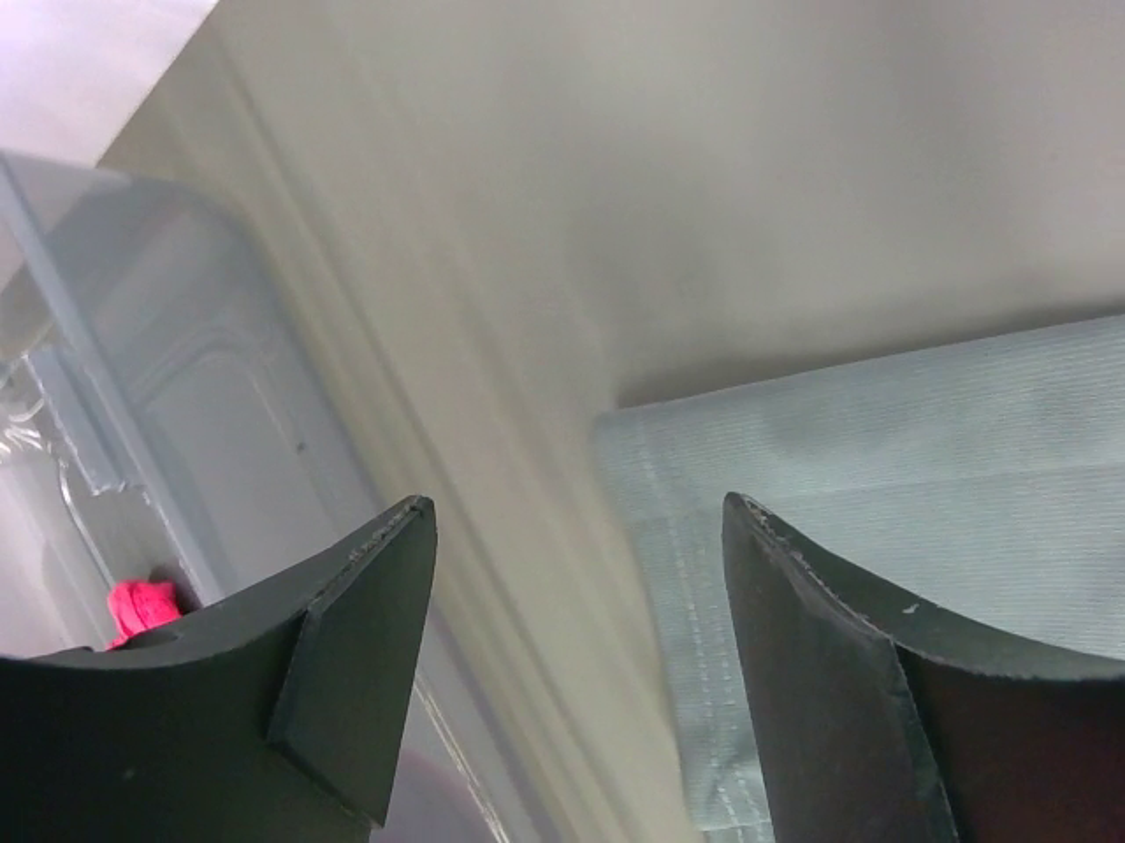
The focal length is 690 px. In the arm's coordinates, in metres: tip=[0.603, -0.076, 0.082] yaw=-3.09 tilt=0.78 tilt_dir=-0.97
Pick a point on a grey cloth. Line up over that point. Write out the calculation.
Grey cloth: at (958, 469)
Going straight down, the gripper lands at: (661, 454)
Error right in the image ≈ 0.073 m
Error up in the image ≈ 0.005 m (measured in the arm's xy plane; from this camera angle, the point appears below the landing spot)
Image right, in the arm's axes = (cos(yaw), sin(yaw)) = (cos(-3.09), sin(-3.09)) = (-0.999, -0.052)
Image up, in the arm's axes = (-sin(yaw), cos(yaw)) = (0.052, -0.999)
Move = error right · image right + error up · image up = 0.073 · (-0.999, -0.052) + 0.005 · (0.052, -0.999) = (-0.073, -0.009) m
Goal = tip + move = (0.603, -0.076) + (-0.073, -0.009) = (0.530, -0.085) m
Length of the move = √((-0.073)² + (-0.009)²) = 0.074 m
Lined up already (within 0.02 m)? 0.074 ≥ 0.02, so no
